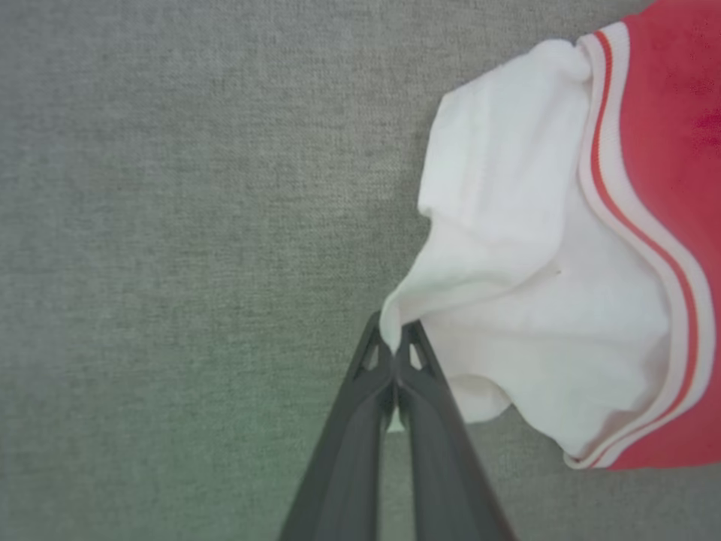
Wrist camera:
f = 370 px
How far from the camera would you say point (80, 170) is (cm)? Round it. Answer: 11 cm
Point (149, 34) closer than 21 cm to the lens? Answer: yes
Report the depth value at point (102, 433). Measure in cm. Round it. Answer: 12 cm
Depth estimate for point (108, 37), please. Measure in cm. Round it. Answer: 11 cm
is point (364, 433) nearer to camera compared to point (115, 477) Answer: yes
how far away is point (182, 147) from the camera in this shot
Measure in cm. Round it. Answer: 11 cm
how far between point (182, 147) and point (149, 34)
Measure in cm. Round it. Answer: 4 cm
